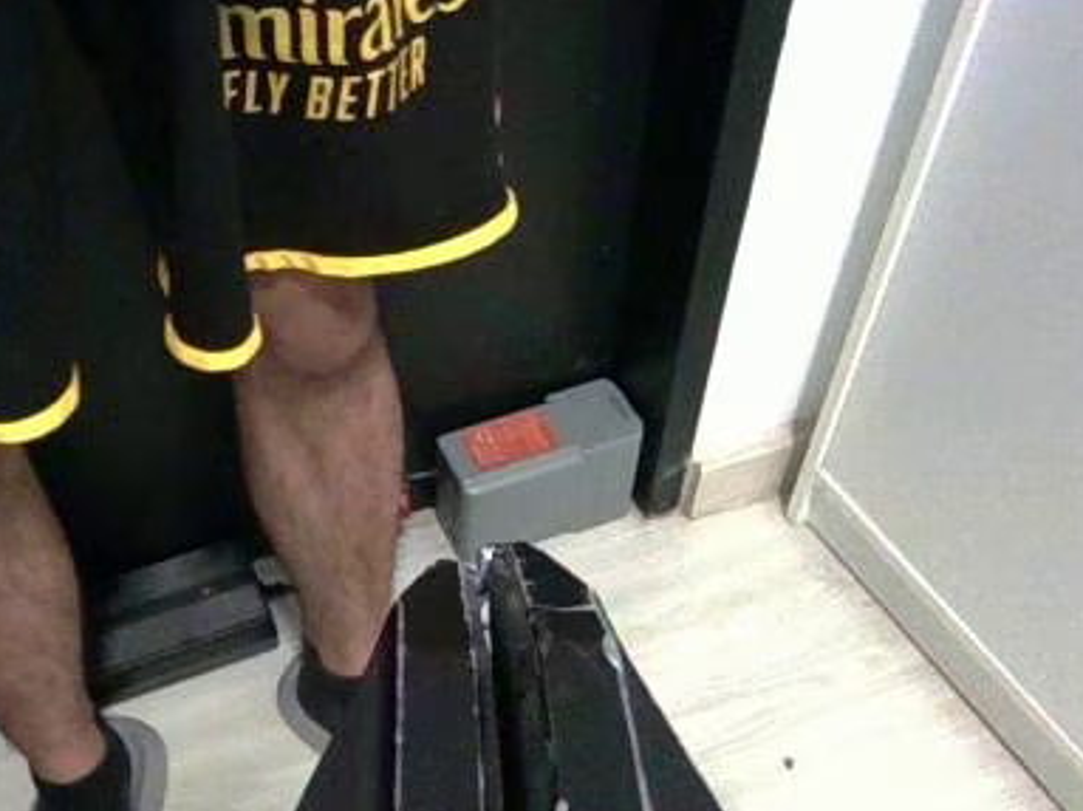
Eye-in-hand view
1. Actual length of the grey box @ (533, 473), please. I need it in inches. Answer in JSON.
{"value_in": 7.4}
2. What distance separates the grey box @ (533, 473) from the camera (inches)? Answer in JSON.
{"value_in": 39.1}
